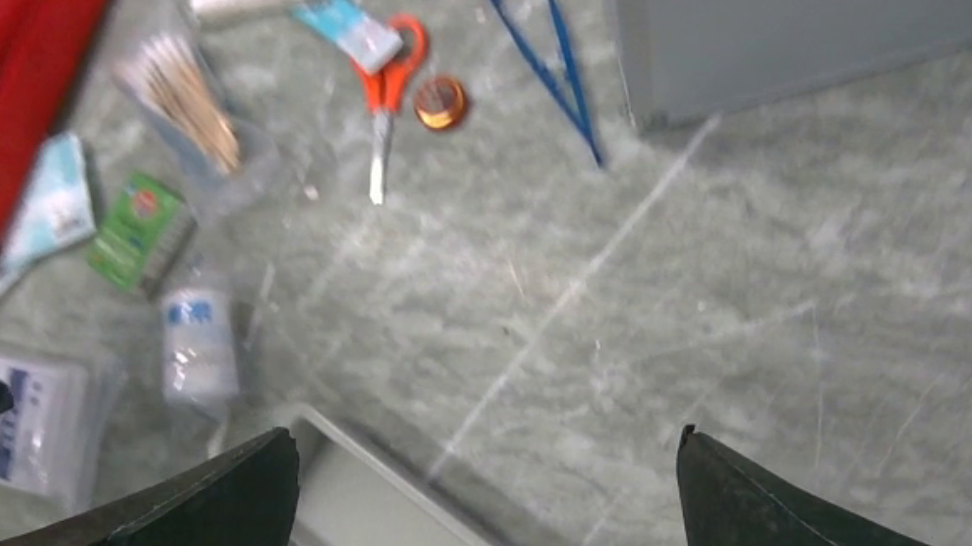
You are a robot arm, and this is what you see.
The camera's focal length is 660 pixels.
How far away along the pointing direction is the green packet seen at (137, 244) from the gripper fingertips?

18.4 centimetres.

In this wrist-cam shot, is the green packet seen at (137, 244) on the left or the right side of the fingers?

Left.

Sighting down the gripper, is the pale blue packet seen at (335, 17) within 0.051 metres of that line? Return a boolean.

False

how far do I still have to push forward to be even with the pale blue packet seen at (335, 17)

26.7 centimetres.

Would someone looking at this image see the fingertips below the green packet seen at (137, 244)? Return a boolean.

True.

